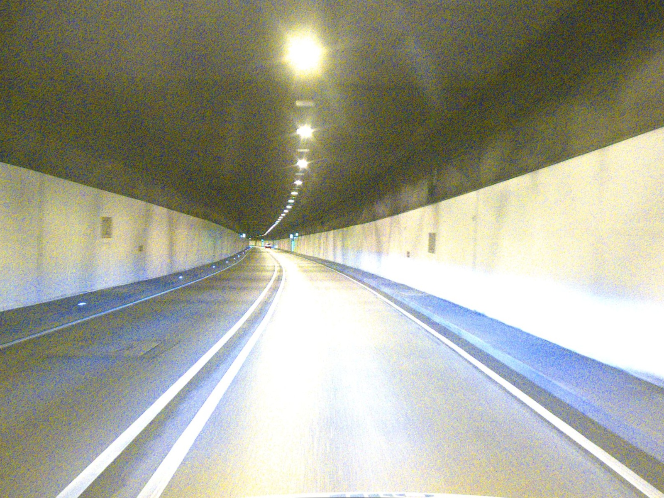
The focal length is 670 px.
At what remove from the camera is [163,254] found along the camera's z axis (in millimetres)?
27959

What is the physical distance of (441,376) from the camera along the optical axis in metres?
7.96

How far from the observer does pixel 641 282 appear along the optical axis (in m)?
7.40

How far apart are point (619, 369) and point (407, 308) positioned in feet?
29.8

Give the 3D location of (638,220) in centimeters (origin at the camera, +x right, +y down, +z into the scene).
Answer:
(350, -31, 756)

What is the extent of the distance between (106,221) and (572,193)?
13965 mm

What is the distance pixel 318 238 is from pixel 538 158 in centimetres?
6422

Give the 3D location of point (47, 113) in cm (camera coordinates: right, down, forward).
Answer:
(-615, -279, 1464)

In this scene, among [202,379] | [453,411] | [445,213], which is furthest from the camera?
[445,213]

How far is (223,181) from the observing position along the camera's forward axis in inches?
1522

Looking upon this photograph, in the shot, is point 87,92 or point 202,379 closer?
point 202,379

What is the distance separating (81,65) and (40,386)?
8.80 m

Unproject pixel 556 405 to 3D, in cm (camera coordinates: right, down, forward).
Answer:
(220, 147, 654)

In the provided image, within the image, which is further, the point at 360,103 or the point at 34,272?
the point at 360,103

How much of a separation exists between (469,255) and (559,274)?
576cm

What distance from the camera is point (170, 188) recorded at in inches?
1135

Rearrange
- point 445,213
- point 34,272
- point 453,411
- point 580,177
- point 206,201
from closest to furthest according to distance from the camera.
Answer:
point 453,411 → point 580,177 → point 34,272 → point 445,213 → point 206,201

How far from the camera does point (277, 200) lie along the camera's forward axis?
54416 millimetres

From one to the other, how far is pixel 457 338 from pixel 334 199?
133ft

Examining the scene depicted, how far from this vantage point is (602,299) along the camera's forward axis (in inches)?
330

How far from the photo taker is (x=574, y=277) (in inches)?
366

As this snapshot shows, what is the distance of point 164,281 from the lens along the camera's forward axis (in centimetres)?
2318

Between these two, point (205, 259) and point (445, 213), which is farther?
point (205, 259)
